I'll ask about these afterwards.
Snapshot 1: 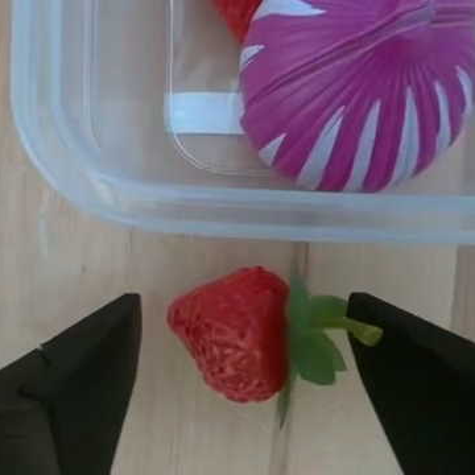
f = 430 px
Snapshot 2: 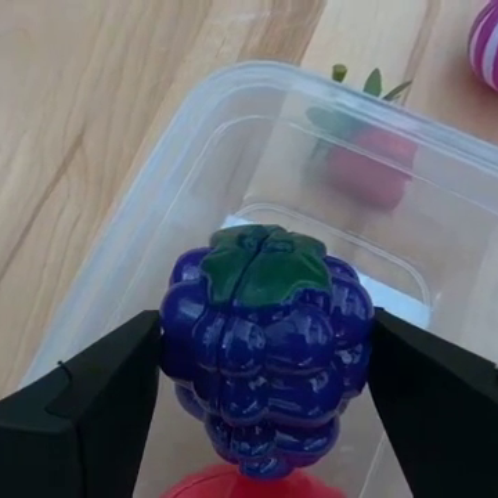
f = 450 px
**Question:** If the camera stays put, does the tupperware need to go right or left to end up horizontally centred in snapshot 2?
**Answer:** Left.

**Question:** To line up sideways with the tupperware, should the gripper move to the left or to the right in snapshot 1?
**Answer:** Left.

